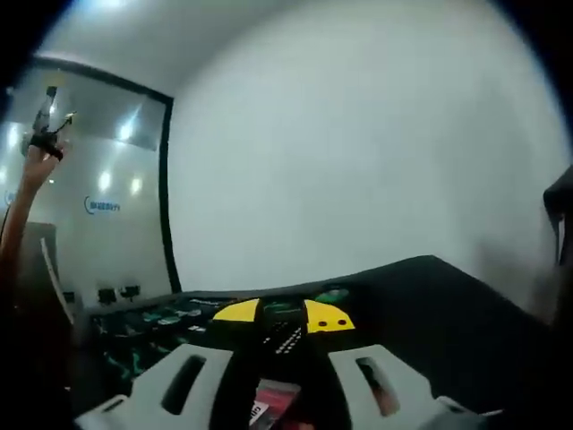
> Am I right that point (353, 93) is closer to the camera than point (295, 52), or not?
yes
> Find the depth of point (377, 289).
around 29.2 cm
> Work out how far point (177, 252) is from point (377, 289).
around 109.3 cm
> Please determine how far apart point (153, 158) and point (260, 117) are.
around 88.1 cm
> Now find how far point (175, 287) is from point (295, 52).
around 150.6 cm
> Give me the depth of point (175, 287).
around 98.2 cm
